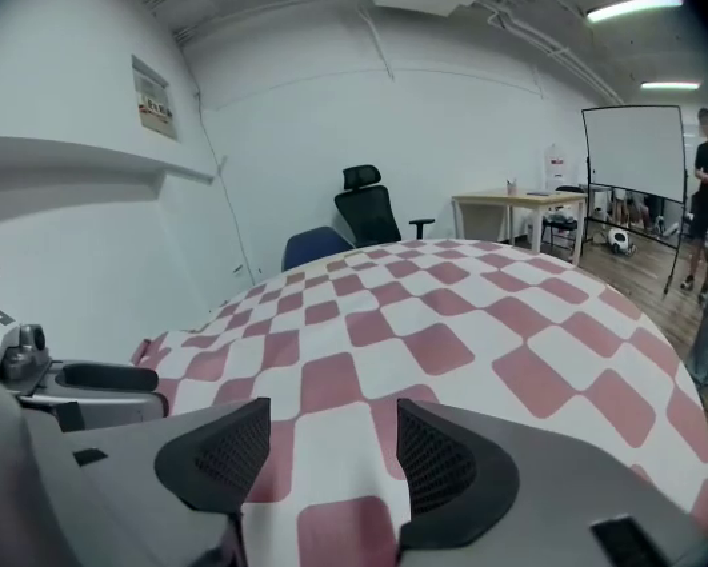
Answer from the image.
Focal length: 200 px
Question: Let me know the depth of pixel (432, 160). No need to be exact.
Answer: About 177 cm.

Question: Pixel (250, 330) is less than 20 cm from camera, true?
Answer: No.

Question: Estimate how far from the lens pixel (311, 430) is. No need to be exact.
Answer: About 16 cm.

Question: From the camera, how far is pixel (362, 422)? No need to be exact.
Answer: About 16 cm.

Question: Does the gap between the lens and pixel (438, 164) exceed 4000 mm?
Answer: No.

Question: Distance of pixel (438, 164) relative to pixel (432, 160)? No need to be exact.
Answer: About 7 cm.

